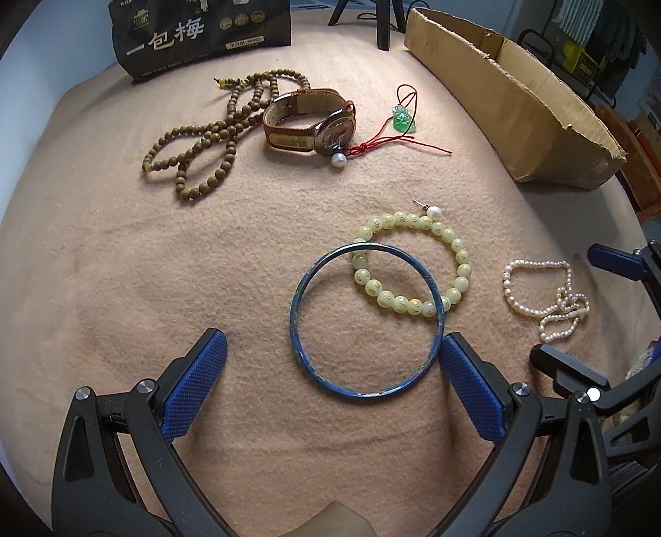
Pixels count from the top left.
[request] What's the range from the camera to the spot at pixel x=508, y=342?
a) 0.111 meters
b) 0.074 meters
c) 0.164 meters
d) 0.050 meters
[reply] a
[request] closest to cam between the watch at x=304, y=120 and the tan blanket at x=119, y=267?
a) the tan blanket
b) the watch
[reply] a
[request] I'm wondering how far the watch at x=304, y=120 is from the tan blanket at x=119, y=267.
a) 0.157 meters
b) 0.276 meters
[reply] a
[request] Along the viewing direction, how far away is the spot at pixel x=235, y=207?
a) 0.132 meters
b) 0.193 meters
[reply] a
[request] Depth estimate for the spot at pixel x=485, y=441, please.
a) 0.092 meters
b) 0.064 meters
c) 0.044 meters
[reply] a
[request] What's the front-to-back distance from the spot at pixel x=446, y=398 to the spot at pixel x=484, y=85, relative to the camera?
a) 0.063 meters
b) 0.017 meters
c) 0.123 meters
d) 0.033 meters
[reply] d
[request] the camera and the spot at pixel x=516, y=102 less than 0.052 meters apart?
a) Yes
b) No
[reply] b
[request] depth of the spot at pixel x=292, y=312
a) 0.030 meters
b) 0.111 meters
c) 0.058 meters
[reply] b
